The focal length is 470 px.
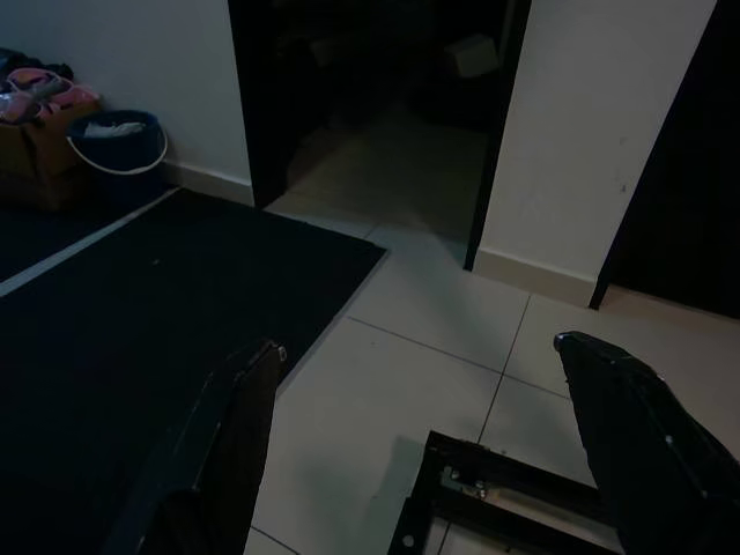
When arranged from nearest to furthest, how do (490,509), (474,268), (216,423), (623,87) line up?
(216,423) → (490,509) → (623,87) → (474,268)

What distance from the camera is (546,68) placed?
1029 millimetres

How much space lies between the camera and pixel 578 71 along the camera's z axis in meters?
1.01

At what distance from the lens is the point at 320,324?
1.19 meters

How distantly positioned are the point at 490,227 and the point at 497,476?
67.8cm

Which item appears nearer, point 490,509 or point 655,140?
point 490,509

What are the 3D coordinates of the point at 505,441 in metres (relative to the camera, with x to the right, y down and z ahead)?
(0.271, 0.333, 0.956)

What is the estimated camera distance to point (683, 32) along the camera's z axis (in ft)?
2.97

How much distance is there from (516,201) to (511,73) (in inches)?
12.21

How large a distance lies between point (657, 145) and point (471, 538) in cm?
89.7

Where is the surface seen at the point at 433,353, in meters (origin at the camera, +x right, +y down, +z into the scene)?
(0.144, 0.180, 1.128)

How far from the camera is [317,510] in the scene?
2.776ft

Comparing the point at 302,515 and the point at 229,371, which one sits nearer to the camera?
the point at 229,371

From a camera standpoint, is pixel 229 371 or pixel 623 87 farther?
pixel 623 87

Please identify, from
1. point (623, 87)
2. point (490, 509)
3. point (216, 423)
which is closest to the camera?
point (216, 423)

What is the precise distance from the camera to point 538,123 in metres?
1.09

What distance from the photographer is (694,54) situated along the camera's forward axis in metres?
0.92

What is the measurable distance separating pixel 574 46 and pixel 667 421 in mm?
1112

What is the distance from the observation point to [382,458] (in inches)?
36.29

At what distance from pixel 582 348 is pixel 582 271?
1237mm

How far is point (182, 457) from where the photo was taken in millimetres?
68

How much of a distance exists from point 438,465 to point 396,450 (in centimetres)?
15.8

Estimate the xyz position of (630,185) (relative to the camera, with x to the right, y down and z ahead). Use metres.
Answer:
(0.598, -0.215, 1.084)
